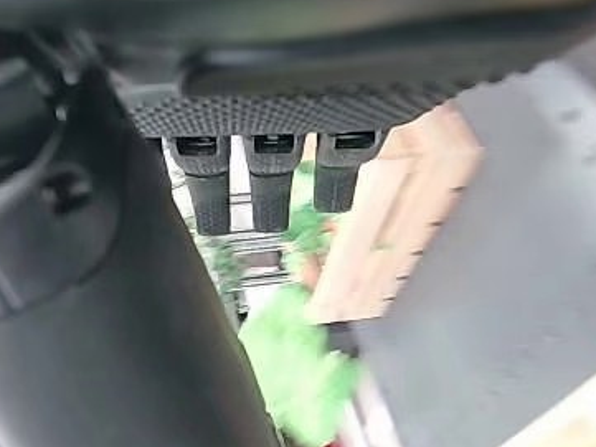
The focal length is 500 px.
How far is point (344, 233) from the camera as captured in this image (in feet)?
2.189

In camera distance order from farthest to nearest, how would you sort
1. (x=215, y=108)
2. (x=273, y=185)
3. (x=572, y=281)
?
(x=572, y=281), (x=273, y=185), (x=215, y=108)

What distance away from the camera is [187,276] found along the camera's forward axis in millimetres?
66

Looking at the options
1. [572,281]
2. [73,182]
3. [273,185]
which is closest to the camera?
[73,182]

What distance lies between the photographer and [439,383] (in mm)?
736

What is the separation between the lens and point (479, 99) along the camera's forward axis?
605mm

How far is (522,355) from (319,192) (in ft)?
1.631

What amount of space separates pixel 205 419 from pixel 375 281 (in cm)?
72.6

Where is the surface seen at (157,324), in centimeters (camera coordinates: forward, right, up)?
(6.1, -1.8, -1.3)

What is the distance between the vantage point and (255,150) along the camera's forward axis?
138mm

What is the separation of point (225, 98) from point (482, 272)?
602 mm

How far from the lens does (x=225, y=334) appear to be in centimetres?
7.2

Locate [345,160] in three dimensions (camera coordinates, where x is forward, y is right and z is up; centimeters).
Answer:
(14.4, 1.2, 1.7)

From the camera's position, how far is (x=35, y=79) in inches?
1.92

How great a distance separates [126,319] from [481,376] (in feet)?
2.170

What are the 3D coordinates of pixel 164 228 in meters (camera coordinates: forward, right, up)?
(0.061, -0.017, 0.000)

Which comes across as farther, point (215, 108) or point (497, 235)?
point (497, 235)

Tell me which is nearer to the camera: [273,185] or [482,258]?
[273,185]

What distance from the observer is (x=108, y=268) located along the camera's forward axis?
0.053 metres

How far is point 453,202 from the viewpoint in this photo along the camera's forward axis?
0.666 metres

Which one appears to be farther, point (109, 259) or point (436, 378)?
point (436, 378)

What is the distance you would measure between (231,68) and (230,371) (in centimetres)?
4.2

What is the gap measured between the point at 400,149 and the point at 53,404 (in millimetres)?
589
